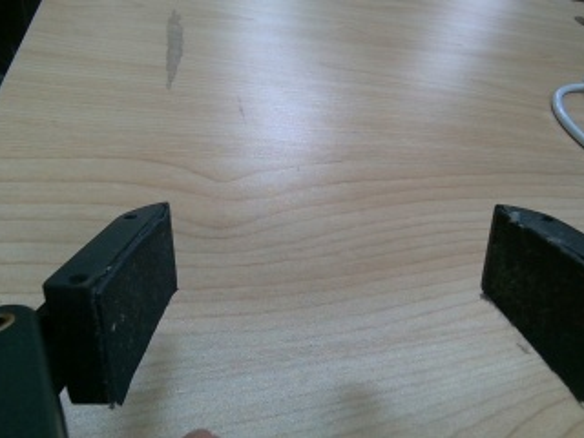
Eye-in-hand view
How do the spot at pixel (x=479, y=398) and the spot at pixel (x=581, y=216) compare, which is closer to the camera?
The spot at pixel (x=479, y=398)
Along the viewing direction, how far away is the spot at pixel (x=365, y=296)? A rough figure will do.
Roughly 6 inches
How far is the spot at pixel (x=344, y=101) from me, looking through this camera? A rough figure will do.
Roughly 9 inches
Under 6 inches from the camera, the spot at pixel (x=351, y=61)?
No
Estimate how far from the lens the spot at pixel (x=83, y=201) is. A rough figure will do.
Roughly 6 inches
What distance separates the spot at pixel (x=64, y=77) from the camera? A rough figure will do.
Roughly 7 inches
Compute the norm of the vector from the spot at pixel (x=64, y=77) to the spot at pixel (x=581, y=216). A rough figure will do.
Roughly 10 inches
